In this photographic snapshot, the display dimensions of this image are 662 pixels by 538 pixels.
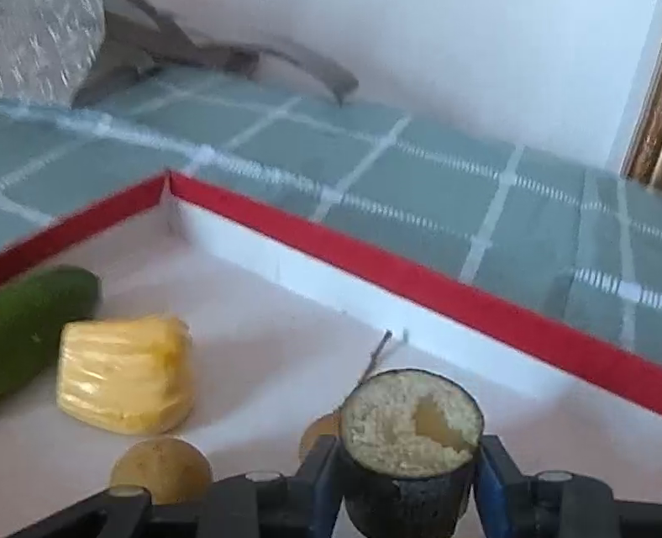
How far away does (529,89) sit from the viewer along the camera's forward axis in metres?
0.614

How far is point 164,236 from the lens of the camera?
1.010 feet

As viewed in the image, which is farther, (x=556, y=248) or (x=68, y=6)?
(x=68, y=6)

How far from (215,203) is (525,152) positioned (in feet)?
0.941

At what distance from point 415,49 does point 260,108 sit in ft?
0.800

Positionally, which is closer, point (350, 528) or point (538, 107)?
point (350, 528)

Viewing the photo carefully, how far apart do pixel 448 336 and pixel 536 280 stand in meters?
0.093

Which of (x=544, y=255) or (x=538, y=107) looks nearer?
(x=544, y=255)

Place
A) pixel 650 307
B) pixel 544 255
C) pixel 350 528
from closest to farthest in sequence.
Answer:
pixel 350 528 < pixel 650 307 < pixel 544 255

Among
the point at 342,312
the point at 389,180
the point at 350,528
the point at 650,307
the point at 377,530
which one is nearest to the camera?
the point at 377,530

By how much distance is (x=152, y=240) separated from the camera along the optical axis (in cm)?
30.2

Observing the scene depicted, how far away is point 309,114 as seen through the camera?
47.8cm

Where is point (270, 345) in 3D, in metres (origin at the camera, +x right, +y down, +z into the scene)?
(-0.025, 0.031, 0.251)

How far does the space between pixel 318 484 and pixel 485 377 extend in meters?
0.157

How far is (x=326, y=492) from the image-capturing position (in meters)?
0.105

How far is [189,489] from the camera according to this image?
166 mm

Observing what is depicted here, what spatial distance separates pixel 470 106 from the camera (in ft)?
2.120

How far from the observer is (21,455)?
0.190 m

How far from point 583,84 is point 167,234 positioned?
474 mm

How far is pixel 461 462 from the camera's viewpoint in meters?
0.118

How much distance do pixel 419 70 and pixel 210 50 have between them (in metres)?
0.223

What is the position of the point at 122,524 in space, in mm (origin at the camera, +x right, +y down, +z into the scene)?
(-30, 35, 79)

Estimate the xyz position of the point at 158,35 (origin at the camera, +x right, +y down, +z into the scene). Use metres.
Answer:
(-0.152, -0.199, 0.500)
